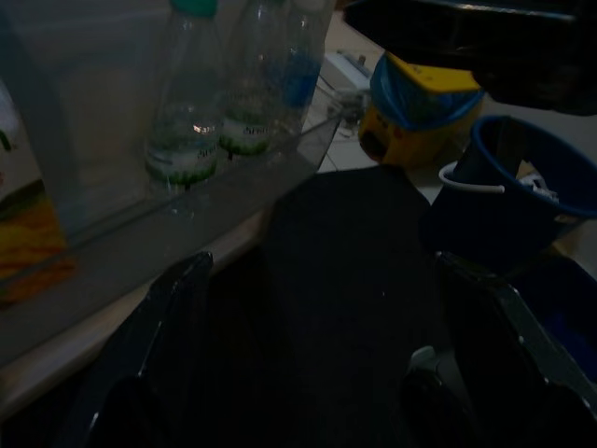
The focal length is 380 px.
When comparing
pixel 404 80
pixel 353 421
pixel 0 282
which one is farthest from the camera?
pixel 404 80

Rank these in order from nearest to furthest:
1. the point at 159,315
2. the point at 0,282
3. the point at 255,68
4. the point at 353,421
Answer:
the point at 159,315 < the point at 0,282 < the point at 255,68 < the point at 353,421

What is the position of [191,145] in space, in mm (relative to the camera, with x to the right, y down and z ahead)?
(-82, -58, 285)

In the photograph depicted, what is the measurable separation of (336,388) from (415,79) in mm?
674

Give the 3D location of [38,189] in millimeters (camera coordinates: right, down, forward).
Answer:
(-135, -17, 194)

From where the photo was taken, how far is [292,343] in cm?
63.2

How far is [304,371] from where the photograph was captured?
0.60 metres

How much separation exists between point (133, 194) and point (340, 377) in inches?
17.02

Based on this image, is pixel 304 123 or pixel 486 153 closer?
pixel 304 123

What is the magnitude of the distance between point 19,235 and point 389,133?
0.88m

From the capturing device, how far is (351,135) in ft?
3.41

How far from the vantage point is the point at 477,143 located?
725mm

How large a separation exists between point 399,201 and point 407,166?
0.417ft

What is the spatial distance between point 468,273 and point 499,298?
0.042 ft

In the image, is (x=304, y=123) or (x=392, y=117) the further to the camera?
(x=392, y=117)

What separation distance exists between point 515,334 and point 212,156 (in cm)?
27.3

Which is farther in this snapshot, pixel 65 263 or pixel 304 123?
pixel 304 123

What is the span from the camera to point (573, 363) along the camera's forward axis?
65 mm

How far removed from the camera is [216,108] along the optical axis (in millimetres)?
279

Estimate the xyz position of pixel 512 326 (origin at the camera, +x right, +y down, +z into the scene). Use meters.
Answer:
(0.041, 0.020, 0.073)

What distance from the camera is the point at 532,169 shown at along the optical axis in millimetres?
847

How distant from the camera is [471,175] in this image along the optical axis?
2.442ft

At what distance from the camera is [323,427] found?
55.2cm
